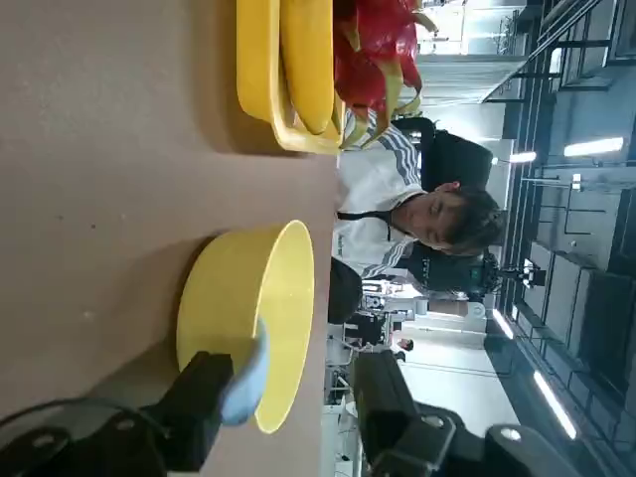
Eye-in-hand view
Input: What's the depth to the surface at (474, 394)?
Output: 5.77 m.
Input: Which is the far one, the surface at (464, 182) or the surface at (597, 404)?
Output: The surface at (597, 404).
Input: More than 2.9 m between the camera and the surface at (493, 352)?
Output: Yes.
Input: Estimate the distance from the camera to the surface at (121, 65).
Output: 0.14 m.
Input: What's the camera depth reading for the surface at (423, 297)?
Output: 2.21 m.
